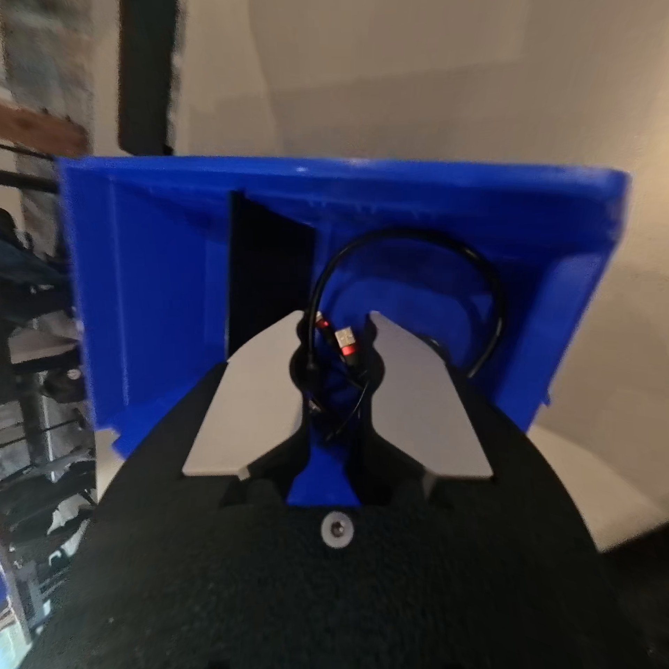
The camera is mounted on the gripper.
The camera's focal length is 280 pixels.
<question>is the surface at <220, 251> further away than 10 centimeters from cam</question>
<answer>Yep.</answer>
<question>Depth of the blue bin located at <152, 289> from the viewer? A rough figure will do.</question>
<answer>About 25 centimeters from the camera.</answer>
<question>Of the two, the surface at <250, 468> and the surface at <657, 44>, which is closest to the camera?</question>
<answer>The surface at <250, 468> is closer to the camera.</answer>
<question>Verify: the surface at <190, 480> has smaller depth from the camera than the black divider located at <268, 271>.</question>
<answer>Yep.</answer>
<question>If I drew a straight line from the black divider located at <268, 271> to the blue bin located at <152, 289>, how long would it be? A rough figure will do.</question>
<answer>My estimate is 14 centimeters.</answer>
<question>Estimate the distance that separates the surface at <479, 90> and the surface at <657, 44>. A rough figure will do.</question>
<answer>~6 centimeters</answer>
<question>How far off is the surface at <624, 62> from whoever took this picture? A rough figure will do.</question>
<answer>It's roughly 12 centimeters from the lens.</answer>
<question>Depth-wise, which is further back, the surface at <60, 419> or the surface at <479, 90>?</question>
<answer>It would be the surface at <60, 419>.</answer>
